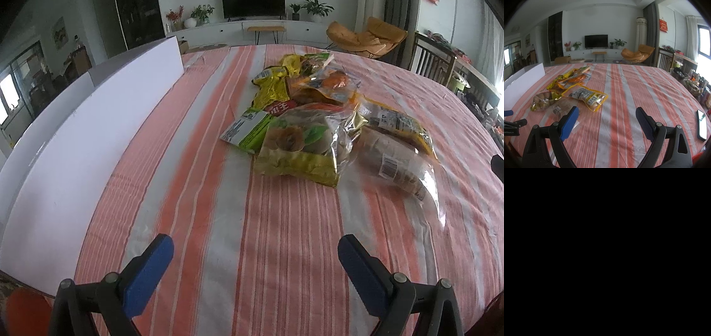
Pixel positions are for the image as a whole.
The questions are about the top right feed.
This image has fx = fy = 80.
What distance is the yellow-bordered pouch at 588,96 from the camera at? Round it. Tell me briefly.
Answer:
The camera is 0.25 m from the yellow-bordered pouch at 588,96.
Which is closer: pixel 651,104, pixel 655,119? Tell me briefly.
Answer:
The nearer one is pixel 655,119.
I'd like the distance from the camera to pixel 565,91. Round it. Tell me briefly.
Answer:
Estimated at 0.28 m.
Find the distance between pixel 575,56 and the camera. Round it. Tell me briefly.
Answer:
Somewhere near 2.84 m.
Out of pixel 602,93 and pixel 581,36, which one is the farther away? Tell me briefly.
Answer:
Pixel 581,36 is more distant.
Between pixel 651,104 and the yellow-bordered pouch at 588,96, what's the distance? Round it. Tell me briefly.
Answer:
0.21 m
How much distance separates the camera from pixel 666,63? Round it. Tell me briefly.
Answer:
I'd estimate 1.65 m.
